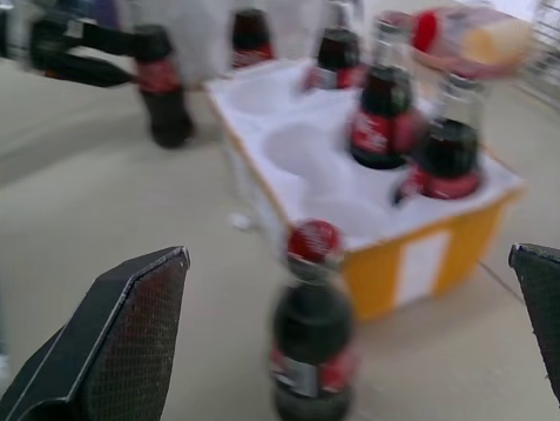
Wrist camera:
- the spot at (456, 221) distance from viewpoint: 12.8 in
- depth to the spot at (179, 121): 21.0 in
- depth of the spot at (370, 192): 13.8 in
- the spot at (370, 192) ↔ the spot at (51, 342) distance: 12.0 in
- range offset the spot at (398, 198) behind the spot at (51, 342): 10.6 in
